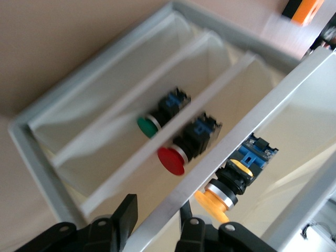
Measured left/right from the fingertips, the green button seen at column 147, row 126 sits 2.0cm to the left.
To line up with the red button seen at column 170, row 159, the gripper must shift right.
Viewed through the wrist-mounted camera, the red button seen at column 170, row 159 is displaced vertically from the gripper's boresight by 2.3cm up.
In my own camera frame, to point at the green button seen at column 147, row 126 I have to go up.
